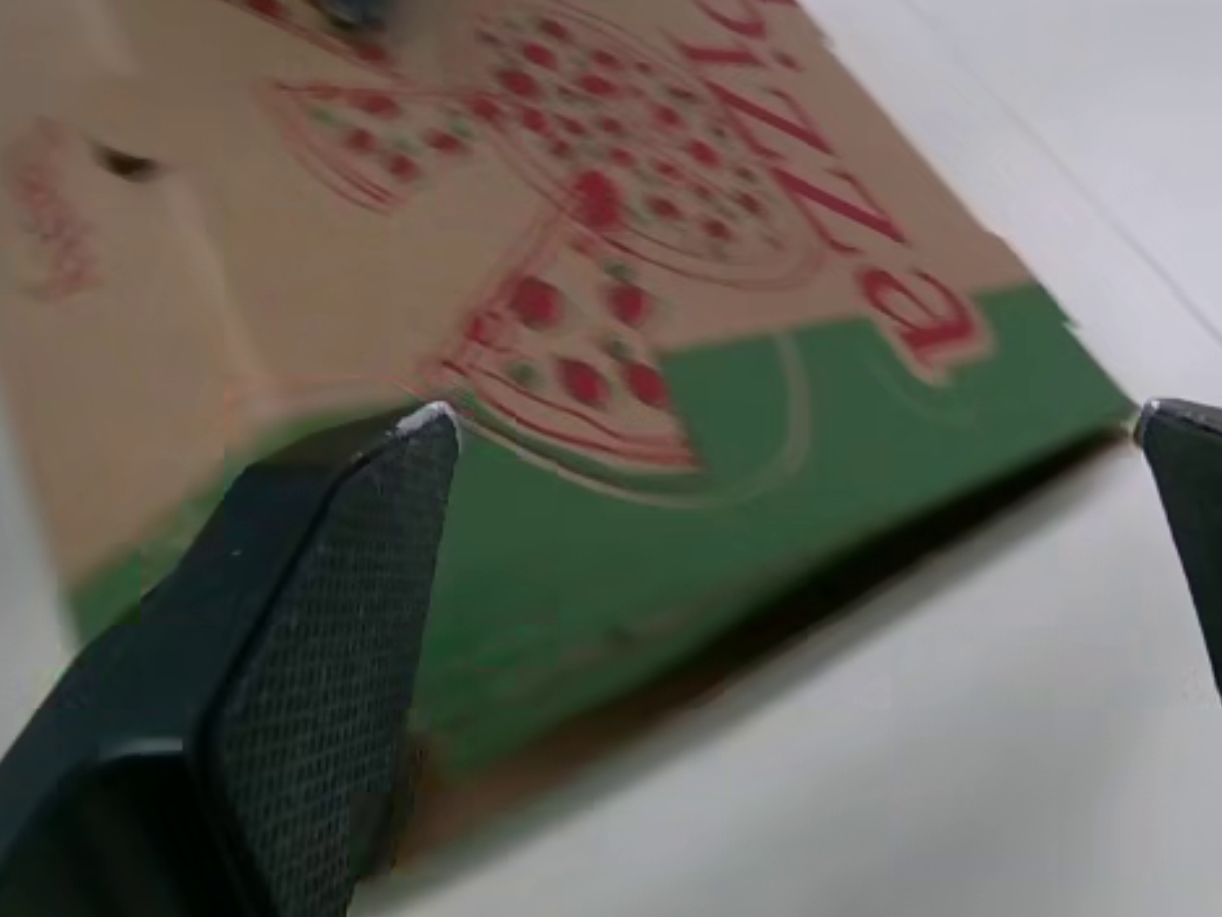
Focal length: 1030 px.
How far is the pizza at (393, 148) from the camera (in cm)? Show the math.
Physical size ≈ 3.5 cm
Edges: (287, 142), (474, 154)
Apparent size = √((474 − 287)² + (154 − 142)²) = 187 px
Depth = focal length × physical size ÷ apparent size = 1030 × 3.5 ÷ 187 = 19.3 cm
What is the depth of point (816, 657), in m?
0.248
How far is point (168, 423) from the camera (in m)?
0.145
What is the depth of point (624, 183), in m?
0.219
